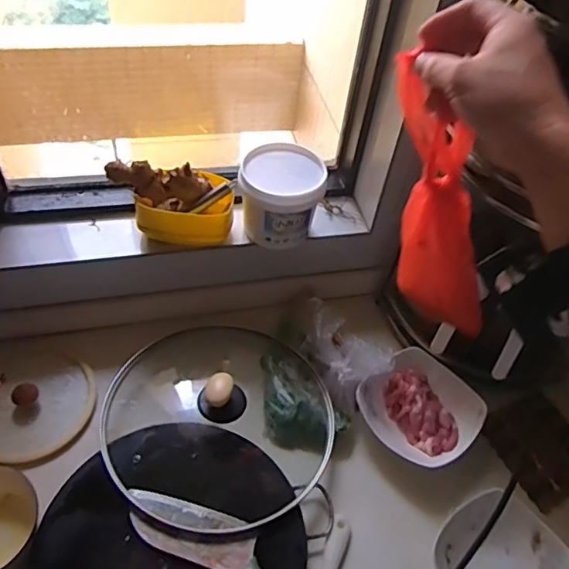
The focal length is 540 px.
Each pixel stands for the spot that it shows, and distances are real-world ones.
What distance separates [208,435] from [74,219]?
1.291 ft

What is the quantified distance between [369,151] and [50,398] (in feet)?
2.060

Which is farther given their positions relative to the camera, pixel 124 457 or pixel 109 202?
pixel 109 202

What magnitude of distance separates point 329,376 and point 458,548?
0.281m

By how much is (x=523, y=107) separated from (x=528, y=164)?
3.4 cm

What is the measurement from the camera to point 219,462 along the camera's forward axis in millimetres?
758

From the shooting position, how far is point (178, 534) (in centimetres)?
66.5

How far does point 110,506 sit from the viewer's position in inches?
26.53

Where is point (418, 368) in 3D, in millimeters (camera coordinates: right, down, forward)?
(212, 132, 855)

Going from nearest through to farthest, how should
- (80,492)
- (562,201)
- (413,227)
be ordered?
1. (562,201)
2. (413,227)
3. (80,492)

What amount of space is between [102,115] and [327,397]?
0.540 meters

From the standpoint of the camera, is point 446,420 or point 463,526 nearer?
point 463,526

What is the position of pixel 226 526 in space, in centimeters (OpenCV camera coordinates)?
(-7.2, 30.3, 67.7)

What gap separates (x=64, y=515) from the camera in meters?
0.673

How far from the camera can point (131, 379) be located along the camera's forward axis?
34.02 inches

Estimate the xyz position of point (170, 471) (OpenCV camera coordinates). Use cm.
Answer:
(-15.4, 25.2, 73.1)

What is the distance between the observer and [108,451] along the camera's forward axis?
724 millimetres

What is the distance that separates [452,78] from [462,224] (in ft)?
0.523

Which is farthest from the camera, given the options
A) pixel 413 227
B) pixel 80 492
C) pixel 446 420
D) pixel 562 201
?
pixel 446 420

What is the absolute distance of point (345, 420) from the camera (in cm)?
79.5

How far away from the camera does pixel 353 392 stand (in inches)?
32.18

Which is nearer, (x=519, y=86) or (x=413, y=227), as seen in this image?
(x=519, y=86)

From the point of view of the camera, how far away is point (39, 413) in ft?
2.583
